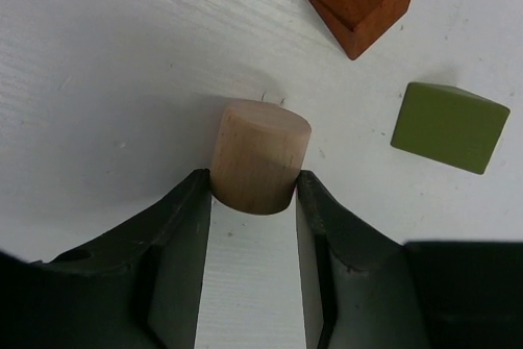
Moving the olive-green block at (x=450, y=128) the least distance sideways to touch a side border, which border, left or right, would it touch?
Right
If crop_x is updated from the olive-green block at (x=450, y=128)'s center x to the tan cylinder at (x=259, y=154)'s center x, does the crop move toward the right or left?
Left
